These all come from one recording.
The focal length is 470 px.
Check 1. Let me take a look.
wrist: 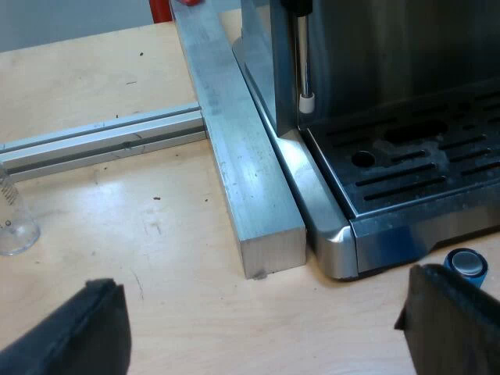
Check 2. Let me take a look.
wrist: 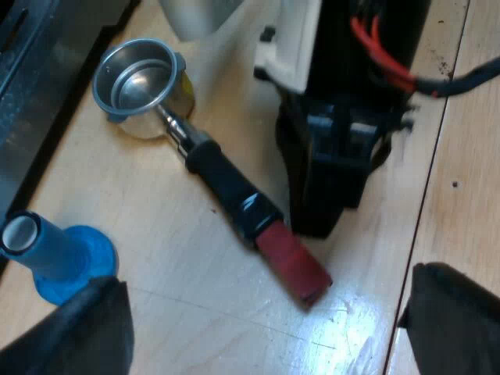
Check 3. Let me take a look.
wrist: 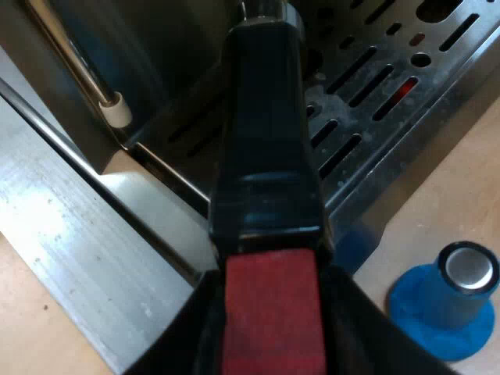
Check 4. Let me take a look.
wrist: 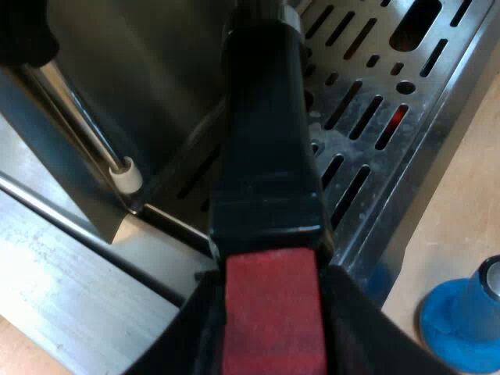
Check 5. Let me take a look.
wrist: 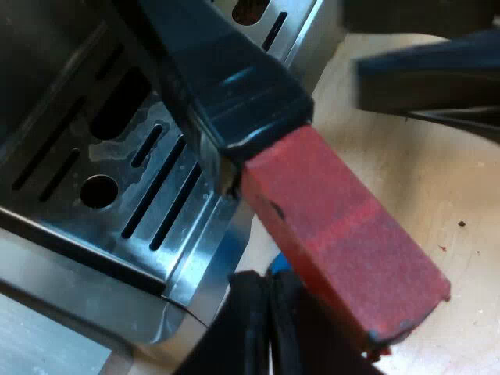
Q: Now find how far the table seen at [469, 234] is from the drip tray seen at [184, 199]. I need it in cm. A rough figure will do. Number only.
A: 19
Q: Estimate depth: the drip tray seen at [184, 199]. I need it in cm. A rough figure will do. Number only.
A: 25
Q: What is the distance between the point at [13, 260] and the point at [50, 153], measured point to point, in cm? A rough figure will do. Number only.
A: 6
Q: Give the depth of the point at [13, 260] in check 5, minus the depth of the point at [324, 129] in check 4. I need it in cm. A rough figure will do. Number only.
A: -4
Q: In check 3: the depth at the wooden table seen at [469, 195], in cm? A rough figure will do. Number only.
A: 28
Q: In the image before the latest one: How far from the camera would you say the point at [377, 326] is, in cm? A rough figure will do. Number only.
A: 9
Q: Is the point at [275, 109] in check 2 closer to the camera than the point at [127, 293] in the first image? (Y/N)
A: Y
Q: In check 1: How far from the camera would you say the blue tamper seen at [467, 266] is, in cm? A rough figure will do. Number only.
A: 30
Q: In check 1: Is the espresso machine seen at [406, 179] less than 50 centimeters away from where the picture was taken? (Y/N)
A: Y
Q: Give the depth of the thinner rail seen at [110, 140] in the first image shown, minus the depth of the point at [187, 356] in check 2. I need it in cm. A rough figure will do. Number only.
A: 21
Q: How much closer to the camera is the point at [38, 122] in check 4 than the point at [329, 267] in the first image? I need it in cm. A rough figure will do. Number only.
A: 17
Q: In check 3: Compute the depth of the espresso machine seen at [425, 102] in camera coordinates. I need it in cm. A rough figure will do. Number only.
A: 25
